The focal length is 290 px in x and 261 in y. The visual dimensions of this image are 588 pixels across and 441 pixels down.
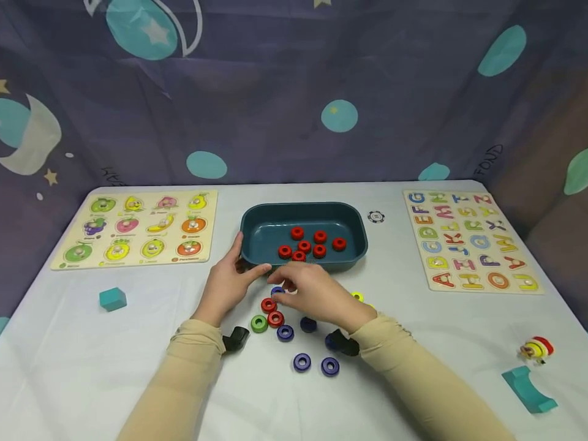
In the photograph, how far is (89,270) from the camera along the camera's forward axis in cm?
57.7

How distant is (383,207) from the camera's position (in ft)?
2.234

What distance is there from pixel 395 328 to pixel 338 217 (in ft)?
1.036

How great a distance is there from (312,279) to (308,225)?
0.249 m

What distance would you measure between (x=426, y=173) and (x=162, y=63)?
0.638m

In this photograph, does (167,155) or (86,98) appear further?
(167,155)

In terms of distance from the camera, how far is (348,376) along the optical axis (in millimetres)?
445

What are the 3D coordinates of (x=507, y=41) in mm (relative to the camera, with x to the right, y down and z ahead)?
(368, -342, 477)

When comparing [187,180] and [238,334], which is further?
[187,180]

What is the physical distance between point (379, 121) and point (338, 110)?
0.315ft

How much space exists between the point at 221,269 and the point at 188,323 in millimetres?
99

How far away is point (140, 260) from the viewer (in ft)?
1.931

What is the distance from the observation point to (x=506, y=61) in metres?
0.501

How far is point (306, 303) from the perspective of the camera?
38.6cm

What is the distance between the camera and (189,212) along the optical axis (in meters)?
0.676

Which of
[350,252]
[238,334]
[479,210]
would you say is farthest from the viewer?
[479,210]

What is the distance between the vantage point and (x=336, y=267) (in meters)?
0.564

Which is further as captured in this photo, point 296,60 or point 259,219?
point 259,219

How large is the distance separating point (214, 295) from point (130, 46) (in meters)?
0.449

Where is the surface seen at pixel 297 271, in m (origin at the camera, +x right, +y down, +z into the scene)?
(0.005, 0.081, 0.412)

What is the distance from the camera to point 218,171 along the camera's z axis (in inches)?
27.37

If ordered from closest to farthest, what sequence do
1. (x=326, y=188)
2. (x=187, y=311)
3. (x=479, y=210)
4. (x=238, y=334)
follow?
(x=238, y=334)
(x=187, y=311)
(x=479, y=210)
(x=326, y=188)

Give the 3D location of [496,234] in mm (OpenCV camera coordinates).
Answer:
(451, 35, 618)
